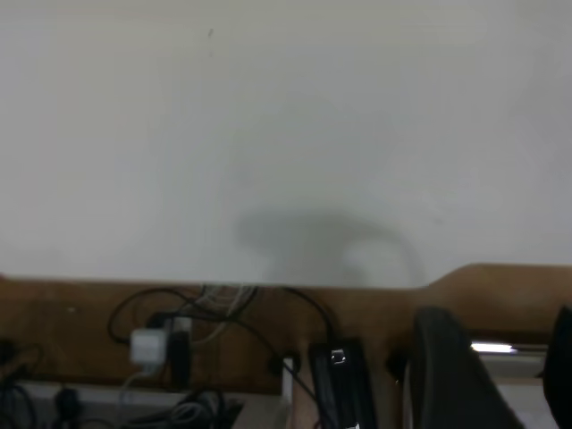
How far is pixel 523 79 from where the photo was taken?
0.474 meters

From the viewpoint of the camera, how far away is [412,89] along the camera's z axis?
486 mm

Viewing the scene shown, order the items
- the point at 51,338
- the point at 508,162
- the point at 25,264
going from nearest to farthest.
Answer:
the point at 508,162 < the point at 25,264 < the point at 51,338

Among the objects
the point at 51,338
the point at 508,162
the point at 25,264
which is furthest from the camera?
the point at 51,338

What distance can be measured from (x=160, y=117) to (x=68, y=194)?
0.115 meters

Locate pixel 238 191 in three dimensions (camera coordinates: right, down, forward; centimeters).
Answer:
(-5.0, -2.7, 50.4)

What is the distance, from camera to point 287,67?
1.641ft

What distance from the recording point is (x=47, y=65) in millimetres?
530

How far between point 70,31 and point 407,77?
1.053 ft

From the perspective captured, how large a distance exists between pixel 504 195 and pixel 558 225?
0.165 ft

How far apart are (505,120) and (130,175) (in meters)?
0.341

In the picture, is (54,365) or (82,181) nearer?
(82,181)

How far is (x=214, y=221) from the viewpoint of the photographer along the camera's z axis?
0.507m

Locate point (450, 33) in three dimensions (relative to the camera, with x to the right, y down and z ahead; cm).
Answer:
(13.9, -16.4, 48.2)

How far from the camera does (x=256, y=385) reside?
98.6 cm

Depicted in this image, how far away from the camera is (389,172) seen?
0.487 meters

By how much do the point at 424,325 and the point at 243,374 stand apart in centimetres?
91.9

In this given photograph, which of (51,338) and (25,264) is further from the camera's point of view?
(51,338)

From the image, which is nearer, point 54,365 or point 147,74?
point 147,74

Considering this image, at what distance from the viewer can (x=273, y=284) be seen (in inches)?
19.77

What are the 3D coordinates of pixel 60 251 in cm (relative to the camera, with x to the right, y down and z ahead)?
(-22.1, 2.9, 52.6)

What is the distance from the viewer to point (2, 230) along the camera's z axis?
1.750 ft

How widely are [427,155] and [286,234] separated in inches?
5.66
